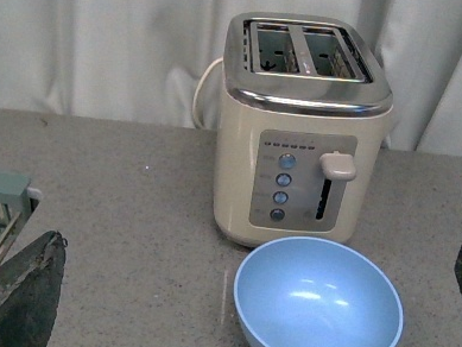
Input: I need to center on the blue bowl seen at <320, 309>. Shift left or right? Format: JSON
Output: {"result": "right"}
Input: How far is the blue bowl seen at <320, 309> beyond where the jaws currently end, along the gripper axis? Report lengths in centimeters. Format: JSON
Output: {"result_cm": 23.1}
